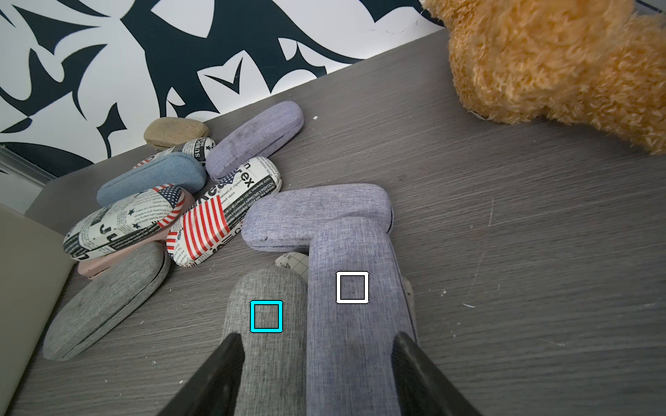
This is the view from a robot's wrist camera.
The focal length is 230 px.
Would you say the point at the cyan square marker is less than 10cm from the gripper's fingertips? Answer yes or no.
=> yes
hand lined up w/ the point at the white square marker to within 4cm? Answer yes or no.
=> yes
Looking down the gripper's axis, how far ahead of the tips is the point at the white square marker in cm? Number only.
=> 5
